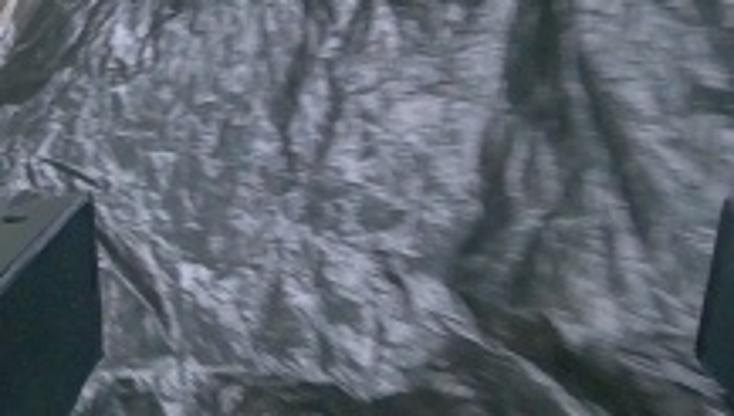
Operator: How far away from the viewer does point <238, 126> sit? (Unit: millimetres)
Robot: 151
Operator: How far does the camera sit from point <339, 377>? (Unit: millimetres)
Robot: 125
Operator: camera to point <573, 194> distance pls
(Unit: millimetres)
Robot: 146
Operator: Tell me the distance from the viewpoint to point <529, 241>. (Unit: millimetres)
Robot: 140
Operator: Tell me how far into the scene point <86, 130> sits, measured from the camera. (Unit: millimetres)
Robot: 148
